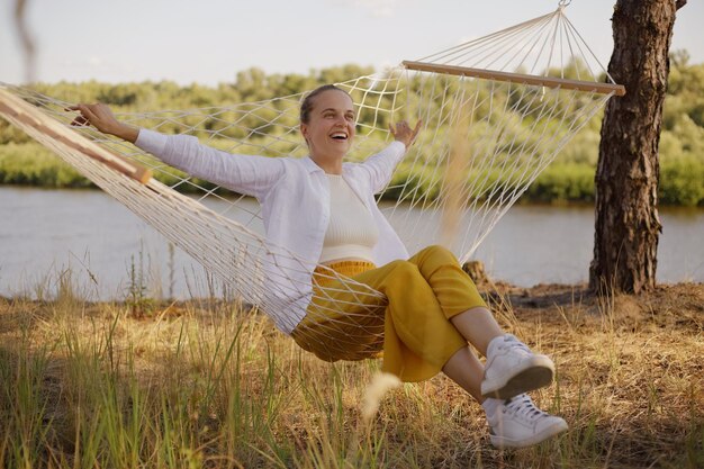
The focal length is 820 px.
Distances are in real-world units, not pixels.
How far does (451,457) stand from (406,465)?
6.6 inches

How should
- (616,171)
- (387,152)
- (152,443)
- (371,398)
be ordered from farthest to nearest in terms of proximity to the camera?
(616,171) → (387,152) → (152,443) → (371,398)

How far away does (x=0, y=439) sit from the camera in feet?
6.10

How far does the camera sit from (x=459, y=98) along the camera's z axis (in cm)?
295

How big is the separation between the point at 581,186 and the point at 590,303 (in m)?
5.72

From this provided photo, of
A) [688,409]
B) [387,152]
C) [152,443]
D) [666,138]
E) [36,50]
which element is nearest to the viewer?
[36,50]

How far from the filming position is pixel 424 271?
73.9 inches

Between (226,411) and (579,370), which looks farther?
(579,370)

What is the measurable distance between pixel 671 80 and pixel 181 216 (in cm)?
947

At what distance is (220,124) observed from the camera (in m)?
11.3

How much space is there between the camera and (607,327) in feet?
10.1

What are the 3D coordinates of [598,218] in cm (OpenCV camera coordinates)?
(102, -7, 341)

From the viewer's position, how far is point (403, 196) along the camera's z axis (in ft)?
9.91

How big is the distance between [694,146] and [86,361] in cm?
859

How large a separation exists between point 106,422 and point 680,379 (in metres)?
1.67

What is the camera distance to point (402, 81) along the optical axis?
3146 mm

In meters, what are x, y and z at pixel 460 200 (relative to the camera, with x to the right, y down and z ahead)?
(0.39, -0.12, 2.93)

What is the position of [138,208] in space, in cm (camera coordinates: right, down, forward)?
(-49, -6, 190)

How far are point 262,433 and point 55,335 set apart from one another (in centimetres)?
126

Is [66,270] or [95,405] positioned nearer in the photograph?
[95,405]

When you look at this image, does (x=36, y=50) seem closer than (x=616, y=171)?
Yes

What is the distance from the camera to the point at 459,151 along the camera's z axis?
2.88m

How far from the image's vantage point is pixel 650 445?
1971 mm
